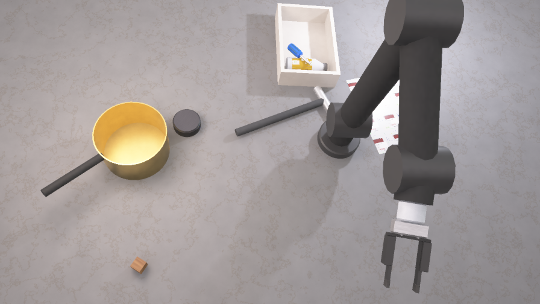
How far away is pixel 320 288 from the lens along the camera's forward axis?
1.15 meters

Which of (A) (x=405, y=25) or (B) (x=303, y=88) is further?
(B) (x=303, y=88)

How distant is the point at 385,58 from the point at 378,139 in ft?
1.73

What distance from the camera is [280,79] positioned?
4.594 feet

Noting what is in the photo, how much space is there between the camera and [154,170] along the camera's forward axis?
1215 mm

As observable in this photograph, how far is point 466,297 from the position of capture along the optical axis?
1188 millimetres

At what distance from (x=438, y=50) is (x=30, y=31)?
1299 mm

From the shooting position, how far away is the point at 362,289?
3.813 ft

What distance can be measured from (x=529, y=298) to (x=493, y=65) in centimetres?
84.8

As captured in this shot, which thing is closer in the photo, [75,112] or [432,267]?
[432,267]

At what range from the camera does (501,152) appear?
4.652 feet

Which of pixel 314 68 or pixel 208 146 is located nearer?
pixel 208 146

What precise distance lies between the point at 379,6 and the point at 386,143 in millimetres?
611

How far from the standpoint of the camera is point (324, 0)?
163.1 centimetres

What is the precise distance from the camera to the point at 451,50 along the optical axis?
5.238 feet

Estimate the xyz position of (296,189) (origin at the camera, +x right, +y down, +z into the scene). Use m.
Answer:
(0.080, 0.115, 1.269)

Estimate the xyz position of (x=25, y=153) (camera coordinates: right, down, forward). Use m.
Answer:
(-0.714, 0.004, 1.217)
